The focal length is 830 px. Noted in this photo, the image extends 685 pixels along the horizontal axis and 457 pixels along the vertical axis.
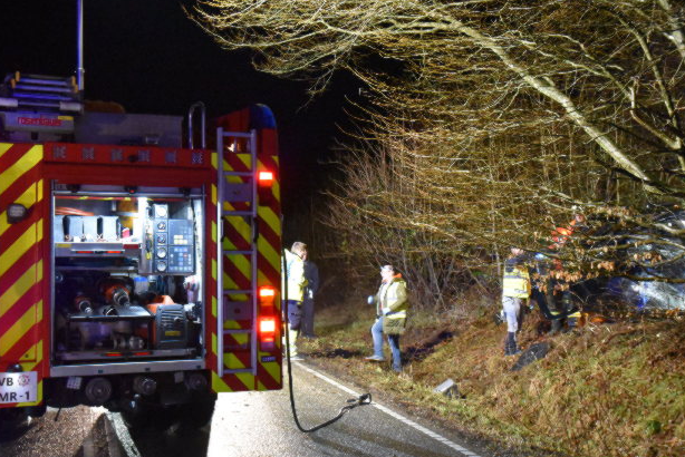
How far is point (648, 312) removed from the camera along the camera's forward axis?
9290 millimetres

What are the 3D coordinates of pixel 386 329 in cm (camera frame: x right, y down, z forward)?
(66, 150, 1234)

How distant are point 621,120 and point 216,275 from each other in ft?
17.1

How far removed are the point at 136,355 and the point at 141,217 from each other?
132 cm

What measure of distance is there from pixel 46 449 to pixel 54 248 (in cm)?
198

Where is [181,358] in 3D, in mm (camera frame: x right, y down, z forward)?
(-1376, 1110, 7087)

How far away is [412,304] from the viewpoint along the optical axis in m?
18.1

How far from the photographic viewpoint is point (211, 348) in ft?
22.9

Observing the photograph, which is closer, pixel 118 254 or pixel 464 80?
pixel 118 254

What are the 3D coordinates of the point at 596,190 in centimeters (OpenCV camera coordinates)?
(320, -48, 1044)

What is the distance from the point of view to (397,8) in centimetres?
858

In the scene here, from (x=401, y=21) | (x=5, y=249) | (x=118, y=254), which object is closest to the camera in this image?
(x=5, y=249)

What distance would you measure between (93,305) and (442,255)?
36.5 feet

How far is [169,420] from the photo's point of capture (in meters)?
8.08

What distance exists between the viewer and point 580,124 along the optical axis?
8.62 meters

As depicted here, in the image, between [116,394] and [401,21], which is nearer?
[116,394]

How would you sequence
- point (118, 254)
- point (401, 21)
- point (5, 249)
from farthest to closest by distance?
1. point (401, 21)
2. point (118, 254)
3. point (5, 249)

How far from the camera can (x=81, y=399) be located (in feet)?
22.1

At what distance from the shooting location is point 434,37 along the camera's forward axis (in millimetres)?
9441

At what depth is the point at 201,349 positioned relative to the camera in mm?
7110

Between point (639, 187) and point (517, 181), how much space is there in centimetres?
172

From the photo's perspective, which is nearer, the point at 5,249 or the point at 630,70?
the point at 5,249

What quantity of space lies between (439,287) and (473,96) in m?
8.55
